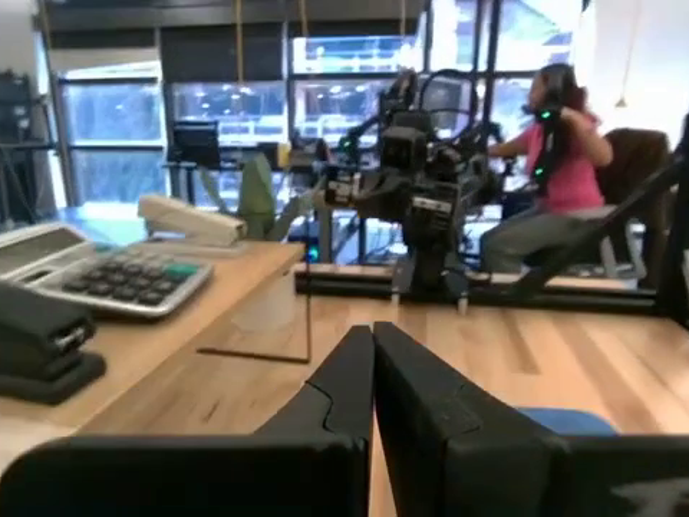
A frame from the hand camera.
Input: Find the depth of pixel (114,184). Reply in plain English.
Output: Pixel (114,184) has a depth from the camera of 445.6 centimetres.
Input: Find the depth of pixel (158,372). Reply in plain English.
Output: Pixel (158,372) has a depth from the camera of 25.8 centimetres.
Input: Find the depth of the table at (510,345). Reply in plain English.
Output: The table at (510,345) has a depth from the camera of 61.8 centimetres.
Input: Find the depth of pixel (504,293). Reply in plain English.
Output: Pixel (504,293) has a depth from the camera of 75.7 centimetres.
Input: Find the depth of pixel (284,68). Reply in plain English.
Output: Pixel (284,68) has a depth from the camera of 419.8 centimetres.
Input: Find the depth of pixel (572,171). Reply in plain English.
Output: Pixel (572,171) has a depth from the camera of 201.9 centimetres.
